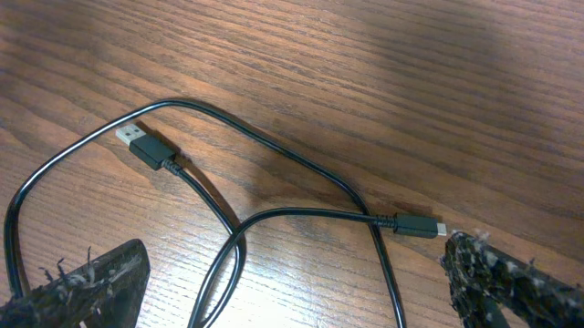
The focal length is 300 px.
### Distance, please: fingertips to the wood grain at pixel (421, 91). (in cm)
13.2

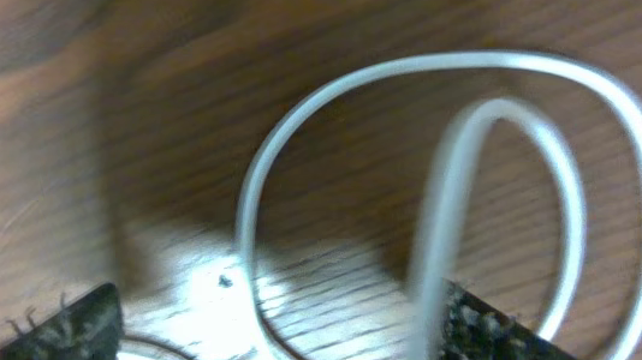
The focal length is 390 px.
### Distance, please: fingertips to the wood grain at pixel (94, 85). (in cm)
6.9

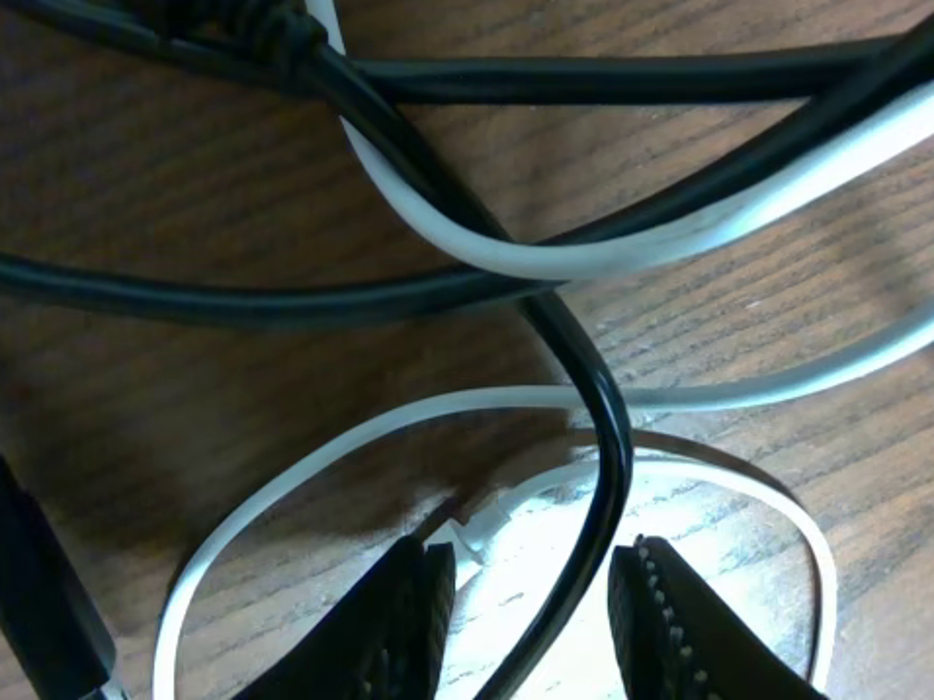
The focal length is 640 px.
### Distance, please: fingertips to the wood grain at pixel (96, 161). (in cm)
8.2

